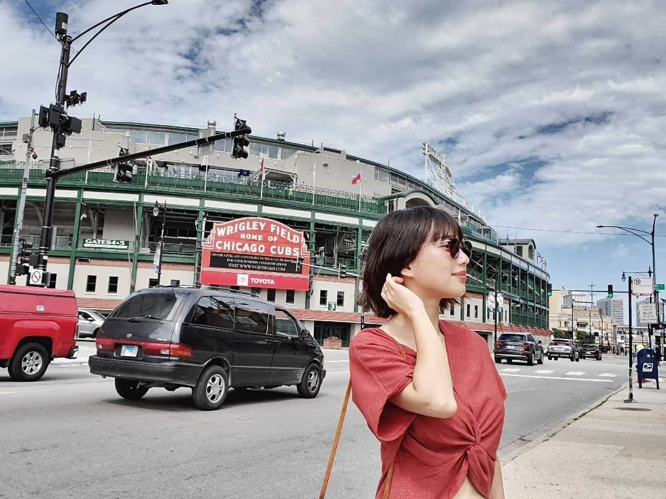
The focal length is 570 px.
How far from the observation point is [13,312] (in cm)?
1180

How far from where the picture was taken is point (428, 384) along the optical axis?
1.81m

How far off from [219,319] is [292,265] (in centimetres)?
3559

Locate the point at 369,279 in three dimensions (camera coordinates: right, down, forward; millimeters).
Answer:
(152, 126, 2354)

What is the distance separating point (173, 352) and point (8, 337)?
502 cm

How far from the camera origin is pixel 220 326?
9.88 meters

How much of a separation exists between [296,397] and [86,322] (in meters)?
19.9

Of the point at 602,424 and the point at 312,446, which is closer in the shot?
the point at 312,446

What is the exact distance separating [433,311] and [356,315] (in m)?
45.9

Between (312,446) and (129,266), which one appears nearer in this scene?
(312,446)

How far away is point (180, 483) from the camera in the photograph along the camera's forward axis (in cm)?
528

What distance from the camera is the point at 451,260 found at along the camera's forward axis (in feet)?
7.02

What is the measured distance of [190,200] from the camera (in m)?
45.5

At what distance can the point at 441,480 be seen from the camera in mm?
1914

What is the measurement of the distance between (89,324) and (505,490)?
26713mm

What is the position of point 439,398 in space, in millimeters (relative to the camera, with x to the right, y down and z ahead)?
(336, 472, 1796)

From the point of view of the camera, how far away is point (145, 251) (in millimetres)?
44875

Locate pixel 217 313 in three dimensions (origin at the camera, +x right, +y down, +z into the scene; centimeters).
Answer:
(-201, 111, 990)

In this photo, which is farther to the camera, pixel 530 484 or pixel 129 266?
pixel 129 266

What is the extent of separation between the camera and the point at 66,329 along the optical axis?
12938 mm

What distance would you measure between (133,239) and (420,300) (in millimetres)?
47779

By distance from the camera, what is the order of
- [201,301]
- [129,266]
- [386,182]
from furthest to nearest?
[386,182] > [129,266] > [201,301]

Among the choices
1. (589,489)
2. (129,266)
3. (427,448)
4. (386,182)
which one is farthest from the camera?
(386,182)
